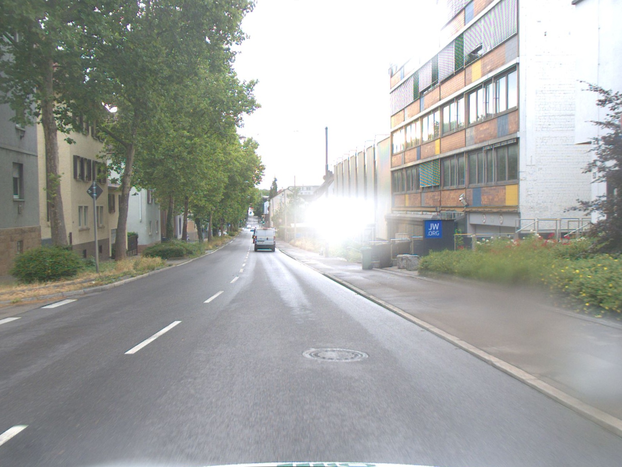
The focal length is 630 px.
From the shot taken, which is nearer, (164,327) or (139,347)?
(139,347)

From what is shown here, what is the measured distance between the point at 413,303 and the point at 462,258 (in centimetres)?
571

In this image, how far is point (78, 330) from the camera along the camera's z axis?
10.0 metres

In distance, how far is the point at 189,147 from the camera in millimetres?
36888

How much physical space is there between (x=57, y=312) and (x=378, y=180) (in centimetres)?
5188

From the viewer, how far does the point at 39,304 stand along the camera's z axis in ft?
45.0

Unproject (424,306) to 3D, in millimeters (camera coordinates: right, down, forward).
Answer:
(2254, 1373, 12526)

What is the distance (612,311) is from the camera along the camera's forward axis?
1004 centimetres

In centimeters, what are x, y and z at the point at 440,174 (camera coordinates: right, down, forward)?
(857, -372, 4187)

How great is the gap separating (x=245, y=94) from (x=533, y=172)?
733 inches

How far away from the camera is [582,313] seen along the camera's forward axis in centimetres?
1068

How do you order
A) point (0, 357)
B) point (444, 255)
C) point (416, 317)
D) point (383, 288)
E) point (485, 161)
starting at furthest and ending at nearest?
1. point (485, 161)
2. point (444, 255)
3. point (383, 288)
4. point (416, 317)
5. point (0, 357)

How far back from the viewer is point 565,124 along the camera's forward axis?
97.4 feet

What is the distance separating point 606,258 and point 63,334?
9603 mm

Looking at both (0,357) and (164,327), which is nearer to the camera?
(0,357)

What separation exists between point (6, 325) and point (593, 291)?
32.6 ft

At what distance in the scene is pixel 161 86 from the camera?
24934 mm

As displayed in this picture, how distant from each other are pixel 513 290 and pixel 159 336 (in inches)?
330

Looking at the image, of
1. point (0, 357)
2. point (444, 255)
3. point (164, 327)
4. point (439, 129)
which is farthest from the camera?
point (439, 129)

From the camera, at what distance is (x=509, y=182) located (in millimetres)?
30993

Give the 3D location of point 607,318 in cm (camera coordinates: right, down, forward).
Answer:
(463, 127, 995)

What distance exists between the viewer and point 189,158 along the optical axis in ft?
116
